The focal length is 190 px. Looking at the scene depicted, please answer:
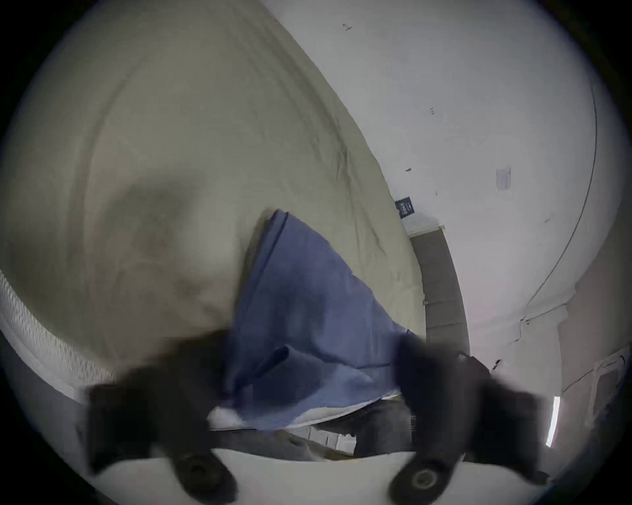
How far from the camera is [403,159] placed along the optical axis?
103.5 cm

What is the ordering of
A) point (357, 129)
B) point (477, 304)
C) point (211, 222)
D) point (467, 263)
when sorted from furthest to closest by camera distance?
point (477, 304) → point (467, 263) → point (357, 129) → point (211, 222)

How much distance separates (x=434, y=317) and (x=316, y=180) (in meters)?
1.17

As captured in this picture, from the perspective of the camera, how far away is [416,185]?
116.4cm

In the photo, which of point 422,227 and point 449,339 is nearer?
point 449,339

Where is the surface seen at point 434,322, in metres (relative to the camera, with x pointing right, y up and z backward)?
(0.735, -0.433, -0.961)

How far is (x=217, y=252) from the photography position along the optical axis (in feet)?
0.36

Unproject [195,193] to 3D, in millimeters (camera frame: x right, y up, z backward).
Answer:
(-78, 39, -100)

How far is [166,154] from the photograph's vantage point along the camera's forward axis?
82mm

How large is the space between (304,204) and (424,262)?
1.33m

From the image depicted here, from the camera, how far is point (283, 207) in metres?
0.17

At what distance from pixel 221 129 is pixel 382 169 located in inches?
48.27

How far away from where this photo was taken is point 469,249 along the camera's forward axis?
1.53 metres

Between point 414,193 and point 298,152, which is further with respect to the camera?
point 414,193

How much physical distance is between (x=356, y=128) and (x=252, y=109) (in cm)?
83.0

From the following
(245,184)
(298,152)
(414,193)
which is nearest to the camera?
(245,184)

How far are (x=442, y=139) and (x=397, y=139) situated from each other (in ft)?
0.99

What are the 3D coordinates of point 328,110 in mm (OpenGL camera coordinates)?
(29, 363, -384)

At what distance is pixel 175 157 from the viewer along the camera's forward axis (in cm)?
8.7

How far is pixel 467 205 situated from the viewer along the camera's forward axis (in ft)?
3.85

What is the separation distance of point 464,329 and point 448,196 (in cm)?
96.7

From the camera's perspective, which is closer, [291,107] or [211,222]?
[211,222]

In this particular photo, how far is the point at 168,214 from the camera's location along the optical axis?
85mm
